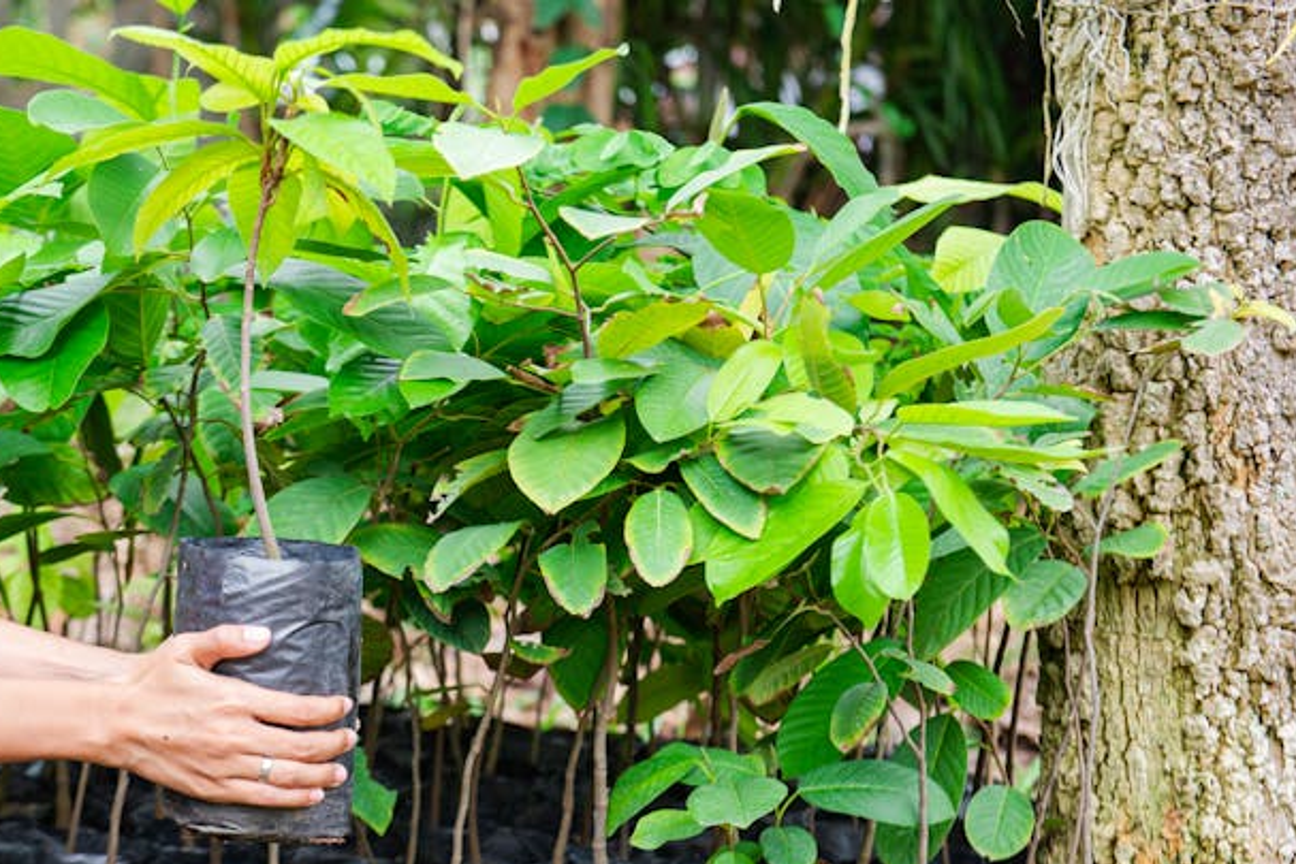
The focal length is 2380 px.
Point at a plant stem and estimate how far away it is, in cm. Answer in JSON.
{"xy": [246, 346], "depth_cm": 155.0}
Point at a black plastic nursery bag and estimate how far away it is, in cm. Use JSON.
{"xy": [285, 664], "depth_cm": 155.7}
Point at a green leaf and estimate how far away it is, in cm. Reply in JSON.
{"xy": [50, 67], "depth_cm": 161.9}
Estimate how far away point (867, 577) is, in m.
1.622
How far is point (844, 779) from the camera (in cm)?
183.1
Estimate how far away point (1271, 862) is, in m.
1.958
